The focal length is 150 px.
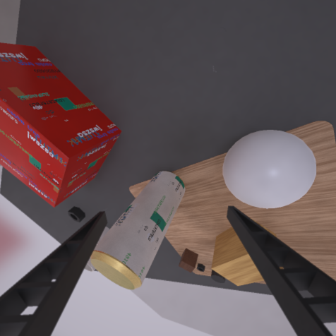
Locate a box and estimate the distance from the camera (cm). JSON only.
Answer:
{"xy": [36, 120], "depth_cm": 14.6}

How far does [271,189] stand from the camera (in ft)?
0.328

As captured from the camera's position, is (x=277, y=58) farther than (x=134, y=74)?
No

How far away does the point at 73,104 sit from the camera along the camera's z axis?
18.3cm

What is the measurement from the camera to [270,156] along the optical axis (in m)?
0.100

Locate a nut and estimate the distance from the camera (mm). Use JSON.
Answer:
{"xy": [201, 267], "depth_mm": 305}

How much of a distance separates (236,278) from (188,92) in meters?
0.243

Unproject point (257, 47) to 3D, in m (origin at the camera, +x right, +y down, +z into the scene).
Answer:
(0.070, -0.093, 0.118)

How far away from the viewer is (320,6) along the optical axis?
0.098 meters

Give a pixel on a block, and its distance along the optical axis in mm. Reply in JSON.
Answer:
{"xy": [235, 259], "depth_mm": 173}

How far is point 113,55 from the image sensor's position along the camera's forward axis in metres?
0.164

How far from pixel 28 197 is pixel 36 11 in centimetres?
58.2

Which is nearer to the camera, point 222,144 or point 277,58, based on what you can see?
point 277,58

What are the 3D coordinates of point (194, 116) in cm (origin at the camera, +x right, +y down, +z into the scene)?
(2.9, -5.6, 16.2)

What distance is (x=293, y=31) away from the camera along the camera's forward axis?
108mm

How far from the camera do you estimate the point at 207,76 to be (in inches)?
5.53

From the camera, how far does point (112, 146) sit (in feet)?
0.758

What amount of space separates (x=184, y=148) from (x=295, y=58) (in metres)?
0.119

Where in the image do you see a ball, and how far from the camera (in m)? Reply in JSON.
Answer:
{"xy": [269, 168], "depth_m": 0.098}

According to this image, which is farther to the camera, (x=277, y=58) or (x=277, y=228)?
(x=277, y=228)

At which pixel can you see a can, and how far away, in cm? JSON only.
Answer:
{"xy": [139, 232], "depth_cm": 13.0}

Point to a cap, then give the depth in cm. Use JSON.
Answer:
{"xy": [217, 277], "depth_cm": 26.9}

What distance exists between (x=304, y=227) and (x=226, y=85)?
19.2cm
